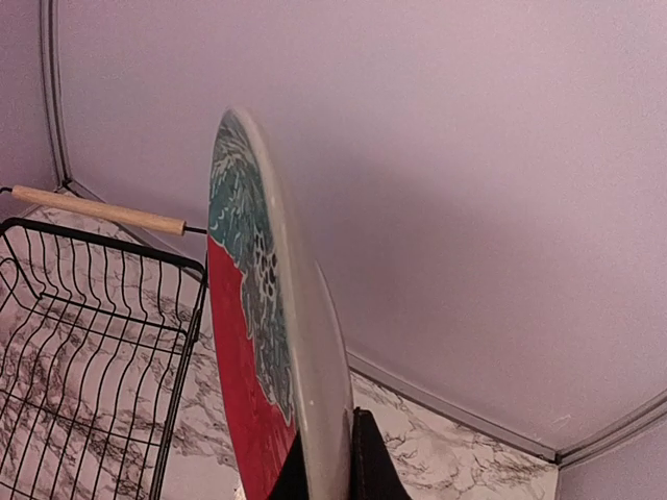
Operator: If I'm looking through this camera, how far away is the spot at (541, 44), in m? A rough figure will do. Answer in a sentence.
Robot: In this image, the depth of the spot at (541, 44) is roughly 0.23 metres.
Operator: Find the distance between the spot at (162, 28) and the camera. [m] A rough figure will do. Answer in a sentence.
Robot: The spot at (162, 28) is at a depth of 0.37 metres.
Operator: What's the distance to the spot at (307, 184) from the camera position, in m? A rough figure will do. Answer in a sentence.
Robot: The spot at (307, 184) sits 0.41 metres from the camera.
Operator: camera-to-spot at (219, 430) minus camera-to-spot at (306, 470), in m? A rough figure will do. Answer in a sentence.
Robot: How much farther the spot at (219, 430) is than the spot at (306, 470) from the camera: 0.35 metres.
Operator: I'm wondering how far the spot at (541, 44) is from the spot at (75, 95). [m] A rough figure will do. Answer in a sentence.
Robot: The vector from the spot at (75, 95) to the spot at (541, 44) has a length of 0.71 metres.
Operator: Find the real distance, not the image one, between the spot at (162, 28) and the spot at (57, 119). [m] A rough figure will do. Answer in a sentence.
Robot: The spot at (162, 28) and the spot at (57, 119) are 0.39 metres apart.
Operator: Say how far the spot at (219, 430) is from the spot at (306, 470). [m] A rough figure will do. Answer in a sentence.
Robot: The actual distance between the spot at (219, 430) and the spot at (306, 470) is close to 0.42 metres.
